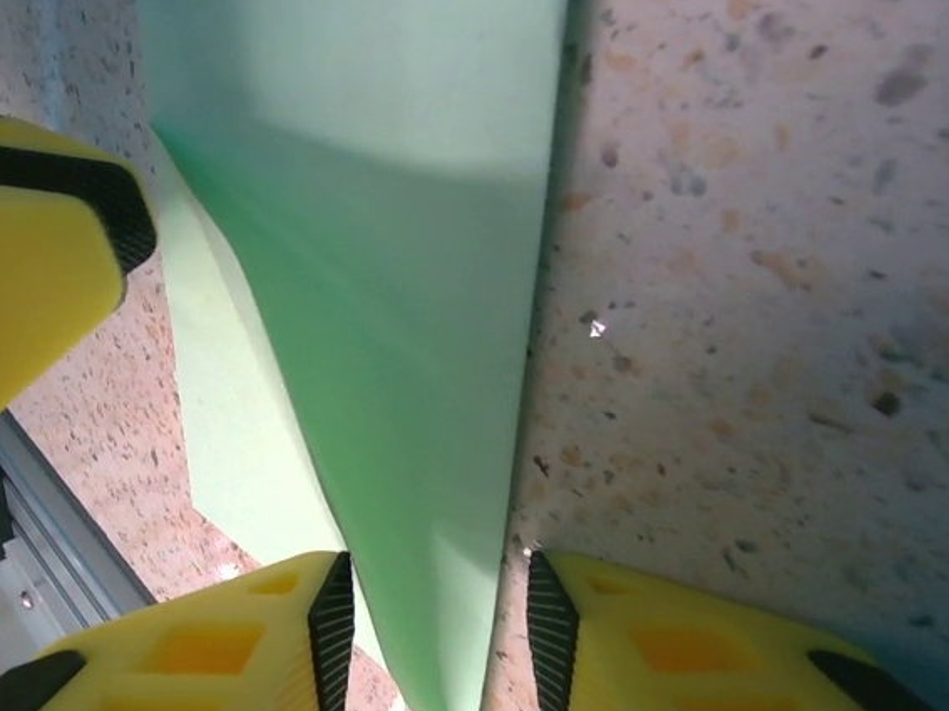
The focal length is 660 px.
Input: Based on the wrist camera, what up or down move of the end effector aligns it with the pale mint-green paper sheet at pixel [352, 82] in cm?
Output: 6.4 centimeters up in the wrist view.
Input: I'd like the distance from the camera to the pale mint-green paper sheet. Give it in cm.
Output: The camera is 9.1 centimeters from the pale mint-green paper sheet.
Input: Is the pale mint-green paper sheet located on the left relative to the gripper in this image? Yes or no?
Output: yes
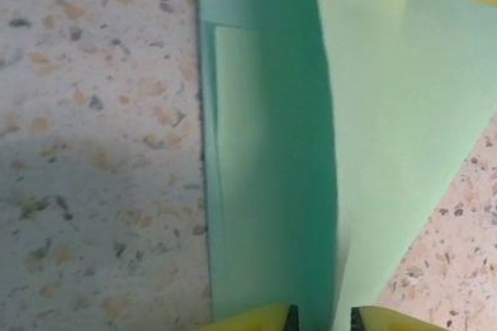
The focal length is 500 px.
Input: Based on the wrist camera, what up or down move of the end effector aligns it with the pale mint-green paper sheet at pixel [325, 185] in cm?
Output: 1.9 centimeters up in the wrist view.
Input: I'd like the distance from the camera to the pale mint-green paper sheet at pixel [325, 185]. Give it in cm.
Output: The camera is 10.3 centimeters from the pale mint-green paper sheet at pixel [325, 185].
